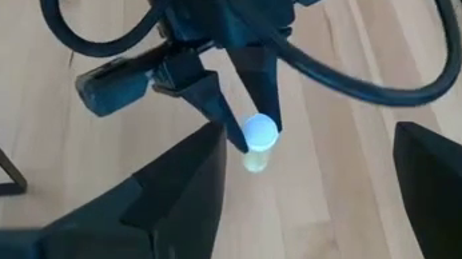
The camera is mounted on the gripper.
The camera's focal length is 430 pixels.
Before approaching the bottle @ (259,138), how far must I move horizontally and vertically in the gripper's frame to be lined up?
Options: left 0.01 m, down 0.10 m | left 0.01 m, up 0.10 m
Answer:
left 0.01 m, down 0.10 m
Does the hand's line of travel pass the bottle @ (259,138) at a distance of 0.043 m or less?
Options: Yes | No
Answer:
No
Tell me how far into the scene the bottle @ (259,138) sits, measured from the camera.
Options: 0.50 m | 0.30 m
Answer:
0.30 m
